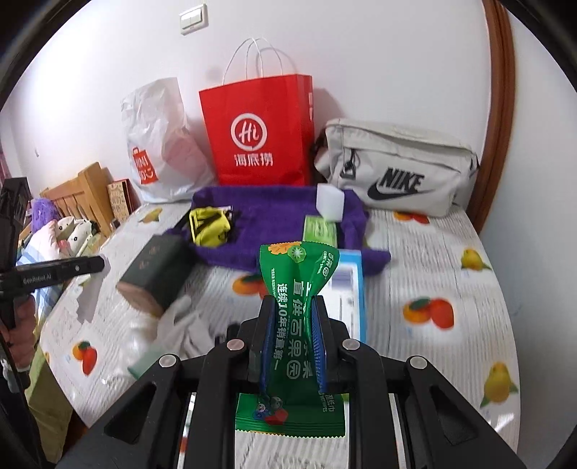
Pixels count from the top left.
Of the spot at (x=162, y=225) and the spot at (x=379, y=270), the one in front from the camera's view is the spot at (x=379, y=270).
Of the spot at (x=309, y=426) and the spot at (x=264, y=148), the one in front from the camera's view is the spot at (x=309, y=426).
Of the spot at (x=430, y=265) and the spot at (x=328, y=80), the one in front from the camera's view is the spot at (x=430, y=265).
